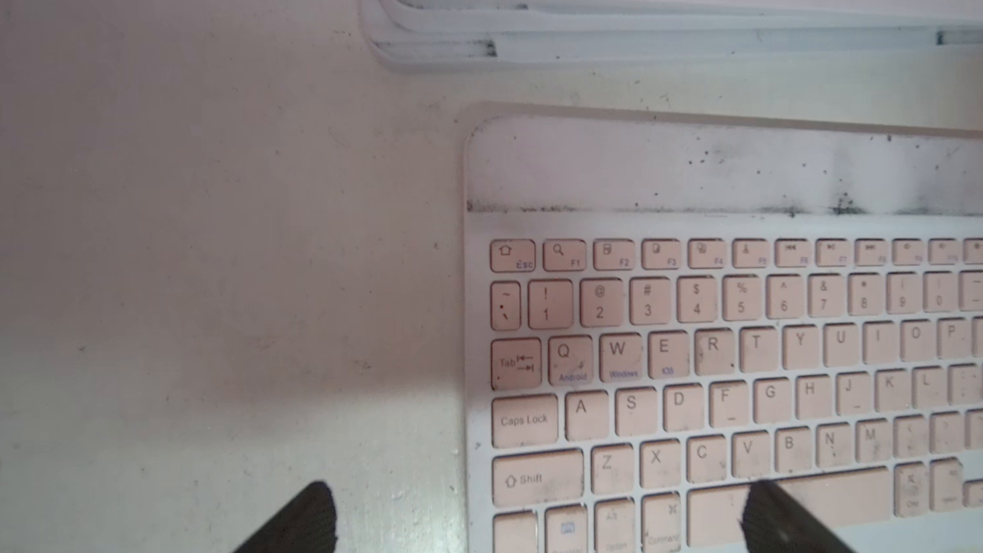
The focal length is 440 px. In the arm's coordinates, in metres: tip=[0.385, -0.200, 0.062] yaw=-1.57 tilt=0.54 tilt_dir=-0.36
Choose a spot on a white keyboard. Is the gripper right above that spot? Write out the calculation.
White keyboard: pixel (752, 303)
Spot straight below the gripper: (508, 432)
Gap right in the picture ≈ 0.088 m
Gap up in the picture ≈ 0.038 m
Picture right, in the arm's axes = (cos(yaw), sin(yaw)) = (cos(-1.57), sin(-1.57)) = (0.001, -1.000)
Picture up, in the arm's axes = (-sin(yaw), cos(yaw)) = (1.000, 0.001)
Move = gap right * picture right + gap up * picture up = 0.088 * (0.001, -1.000) + 0.038 * (1.000, 0.001) = (0.038, -0.088) m
Target = tip + move = (0.385, -0.200) + (0.038, -0.088) = (0.423, -0.288) m
Length of the move = sqrt(0.038^2 + (-0.088)^2) = 0.096 m
Lined up (within 0.02 m)? 0.096 >= 0.02, so no
